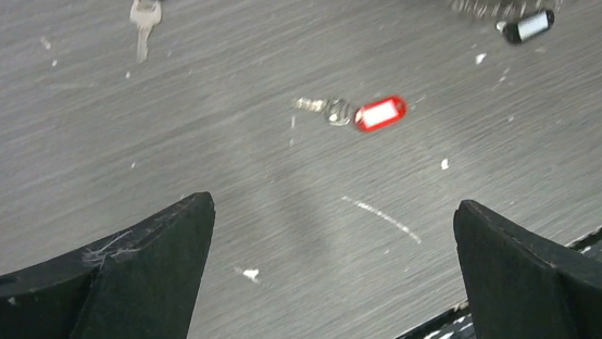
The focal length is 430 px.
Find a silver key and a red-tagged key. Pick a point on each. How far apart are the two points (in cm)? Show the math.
Silver key: at (147, 11), depth ≈ 34.9 cm
Red-tagged key: at (378, 114), depth ≈ 36.9 cm
Difference in the image plane ≈ 21.0 cm
Depth difference = 36.9 − 34.9 = 2.0 cm
Total distance = √(difference in the image plane² + depth difference²) = √(21.0² + 2.0²) = 21.1 cm
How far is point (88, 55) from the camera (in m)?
0.34
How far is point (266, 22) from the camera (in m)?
0.37
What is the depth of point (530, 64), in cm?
40.3
